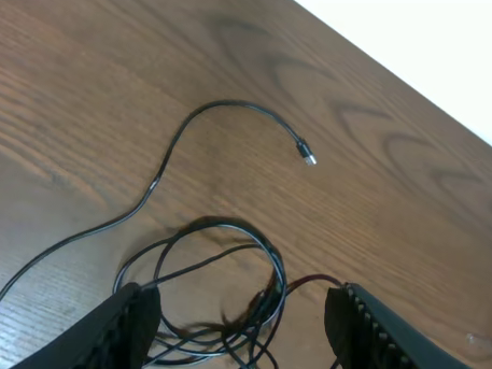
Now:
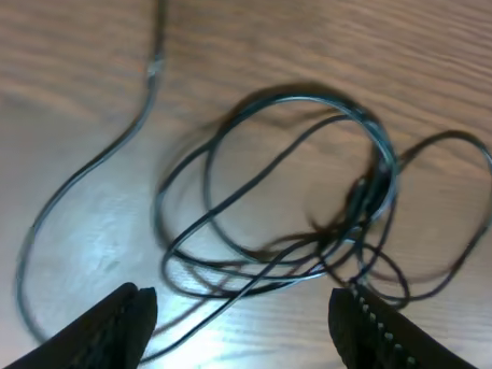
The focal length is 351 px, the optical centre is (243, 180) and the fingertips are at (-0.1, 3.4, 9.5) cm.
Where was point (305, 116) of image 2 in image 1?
[233, 239]
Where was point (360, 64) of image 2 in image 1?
[274, 217]
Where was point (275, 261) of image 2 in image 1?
[188, 338]
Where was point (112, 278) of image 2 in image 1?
[66, 320]
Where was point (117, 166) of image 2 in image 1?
[106, 238]
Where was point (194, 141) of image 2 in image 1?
[159, 236]
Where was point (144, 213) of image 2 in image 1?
[110, 276]
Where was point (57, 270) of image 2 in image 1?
[28, 303]
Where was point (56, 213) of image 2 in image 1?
[50, 258]
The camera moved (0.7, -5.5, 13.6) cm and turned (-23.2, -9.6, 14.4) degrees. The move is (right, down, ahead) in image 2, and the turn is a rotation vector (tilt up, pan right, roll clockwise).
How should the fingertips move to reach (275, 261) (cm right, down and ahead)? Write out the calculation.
Same point in image 1: (188, 338)
Lens distortion: small
Without the rotation = (188, 338) rotated by (23.2, 9.6, -14.4) degrees = (270, 188)
Shift in y = 188 - 261 = -73 px
Pixels from centre = 188 - 180 = 8 px
Depth = (focal length · move down - pixels from centre · move ahead) / shift = (351 · (-5.5) - 8 · 13.6) / (-73) = (-1930.5 - 108.8) / (-73) = -2039.3 / (-73) = 27.9 cm
Right of the camera = (x - centre x) · depth / focal length = (275 - 243) · 27.9 / 351 = 2.5 cm
Down from the camera = (y - centre y) · depth / focal length = (261 - 180) · 27.9 / 351 = 6.4 cm
Offset = (right, down, depth) - fingertips = (2.5, 6.4, 27.9) - (-0.1, 3.4, 9.5) = (2.6, 3.0, 18.4) cm
Is that point where the fingertips would close? no
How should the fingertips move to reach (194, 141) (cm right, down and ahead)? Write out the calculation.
Same point in image 1: (159, 236)
Lens distortion: small
Without the rotation = (159, 236) rotated by (23.2, 9.6, -14.4) degrees = (217, 105)
Shift in y = 105 - 141 = -36 px
Pixels from centre = 105 - 180 = -75 px
Depth = (focal length · move down - pixels from centre · move ahead) / shift = (351 · (-5.5) - (-75) · 13.6) / (-36) = (-1930.5 - (-1020)) / (-36) = -910.5 / (-36) = 25.3 cm
Right of the camera = (x - centre x) · depth / focal length = (194 - 243) · 25.3 / 351 = -3.5 cm
Down from the camera = (y - centre y) · depth / focal length = (141 - 180) · 25.3 / 351 = -2.8 cm
Offset = (right, down, depth) - fingertips = (-3.5, -2.8, 25.3) - (-0.1, 3.4, 9.5) = (-3.4, -6.2, 15.8) cm
Is that point where the fingertips would close? no
